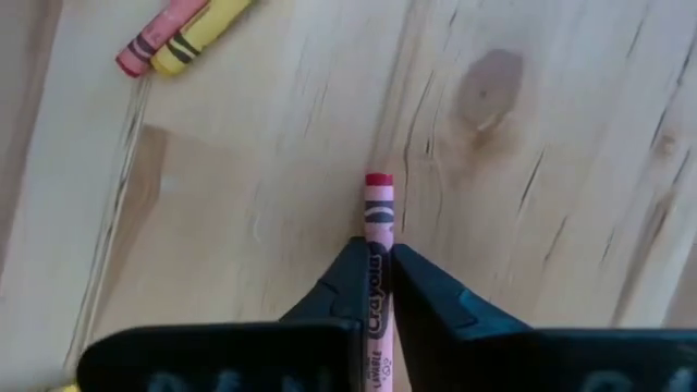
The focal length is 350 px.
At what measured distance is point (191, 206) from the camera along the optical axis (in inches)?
4.23

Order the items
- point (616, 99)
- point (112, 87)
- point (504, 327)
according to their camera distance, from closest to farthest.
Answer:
point (504, 327) < point (616, 99) < point (112, 87)

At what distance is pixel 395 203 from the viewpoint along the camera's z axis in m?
0.099

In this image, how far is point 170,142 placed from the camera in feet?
0.351

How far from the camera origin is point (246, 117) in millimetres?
103

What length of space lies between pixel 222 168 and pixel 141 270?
0.044 meters

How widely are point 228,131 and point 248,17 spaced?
33mm

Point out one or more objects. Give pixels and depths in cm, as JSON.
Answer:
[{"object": "pink crayon", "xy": [377, 222], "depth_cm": 9.6}]

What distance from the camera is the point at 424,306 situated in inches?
2.83

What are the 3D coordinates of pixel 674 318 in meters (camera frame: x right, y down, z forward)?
(0.082, 0.031, 0.090)

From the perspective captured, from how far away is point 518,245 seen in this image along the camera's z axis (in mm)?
95

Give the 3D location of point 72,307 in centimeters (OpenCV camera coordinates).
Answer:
(-9.4, 3.7, 11.7)

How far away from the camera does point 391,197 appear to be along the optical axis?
0.097m

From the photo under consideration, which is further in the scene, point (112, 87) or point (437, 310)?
point (112, 87)

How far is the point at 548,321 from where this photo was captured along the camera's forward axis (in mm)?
95

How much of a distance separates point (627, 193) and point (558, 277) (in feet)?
0.090

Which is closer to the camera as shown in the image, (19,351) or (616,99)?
(616,99)

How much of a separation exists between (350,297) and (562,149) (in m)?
0.067
